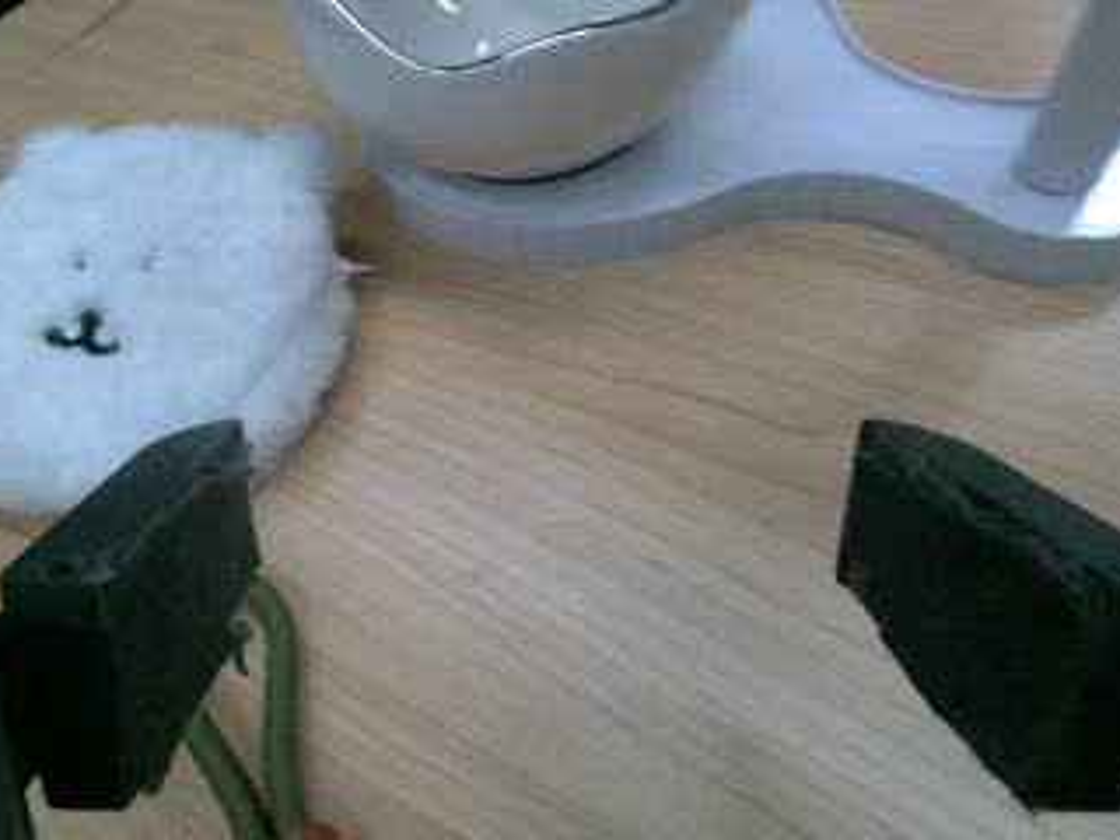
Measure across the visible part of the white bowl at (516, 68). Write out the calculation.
Real size ~ 9.5 cm
Edges: (323, 89), (687, 89)
Apparent size = 687 - 323 = 364 px
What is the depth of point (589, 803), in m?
0.147
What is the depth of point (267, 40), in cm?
34.6
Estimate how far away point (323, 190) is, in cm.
22.6
